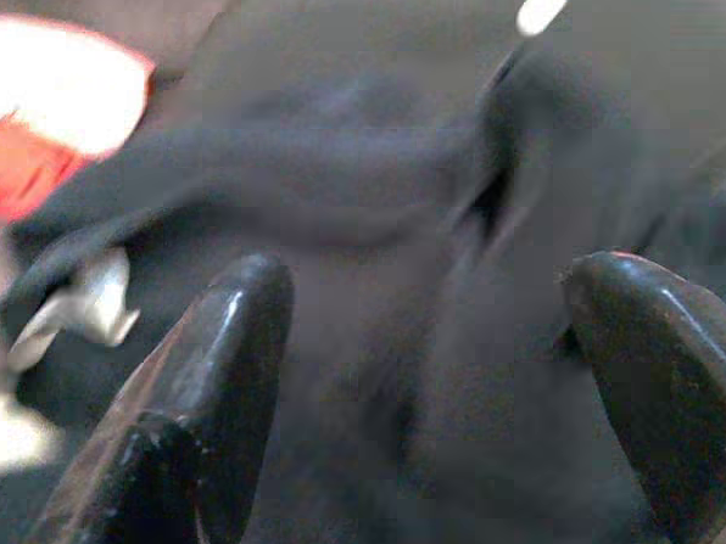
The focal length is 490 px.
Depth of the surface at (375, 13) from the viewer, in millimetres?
Depth: 324 mm.
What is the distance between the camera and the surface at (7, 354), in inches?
7 in, roughly.
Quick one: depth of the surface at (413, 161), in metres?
0.19 m or so.
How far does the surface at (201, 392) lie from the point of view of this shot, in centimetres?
6 cm or so.
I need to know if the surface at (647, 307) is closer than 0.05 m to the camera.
no
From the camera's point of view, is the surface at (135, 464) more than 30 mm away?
yes
